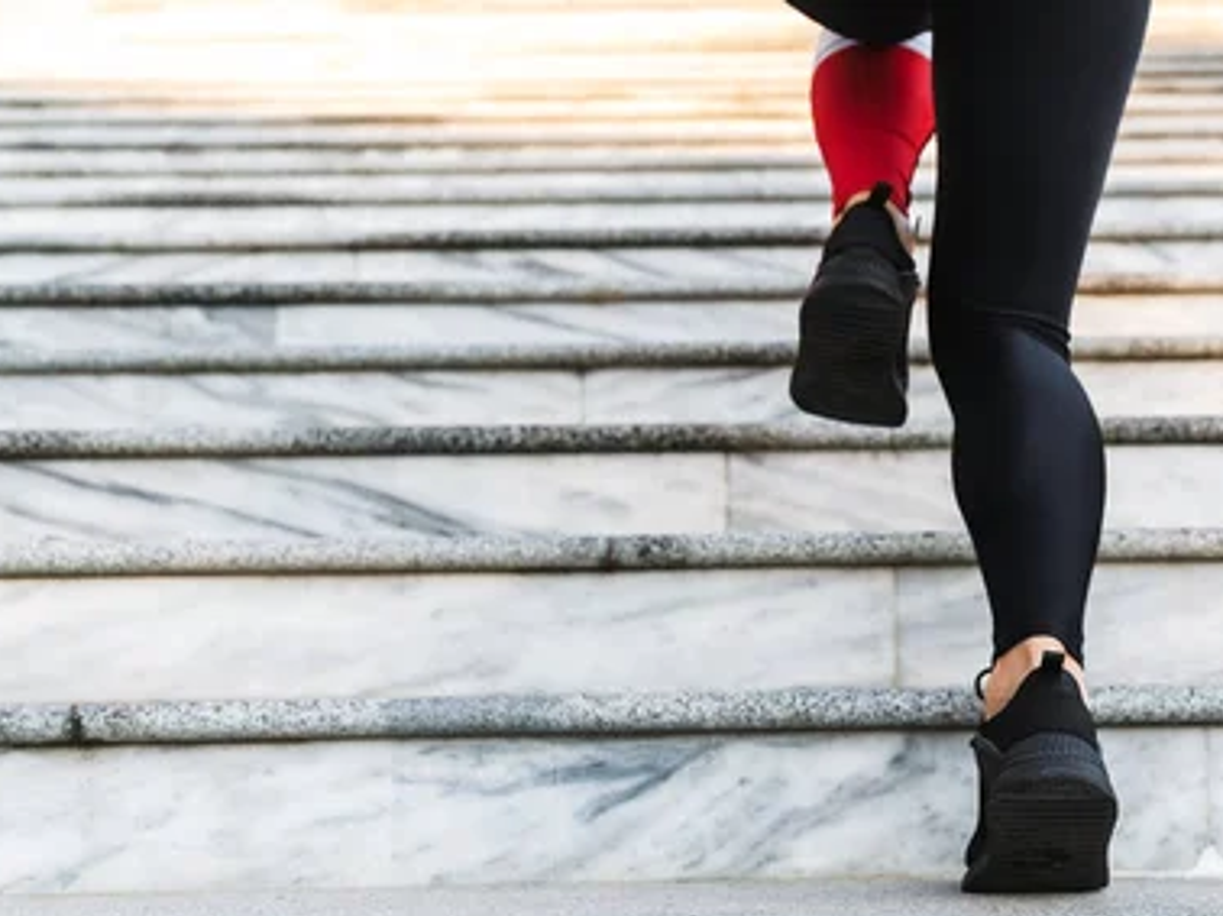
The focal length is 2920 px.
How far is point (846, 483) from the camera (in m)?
2.882
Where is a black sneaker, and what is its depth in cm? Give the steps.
Pixel: (859, 322)
Endpoints: (849, 422), (878, 186)
Apparent size = sqrt((878 - 849)^2 + (422 - 186)^2) = 238 px
Actual size ≈ 20.0 cm
Depth = focal length * actual size / apparent size = 2920 * 20.0 / 238 = 245.4 cm
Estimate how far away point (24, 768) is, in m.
2.394
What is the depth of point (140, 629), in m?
2.594
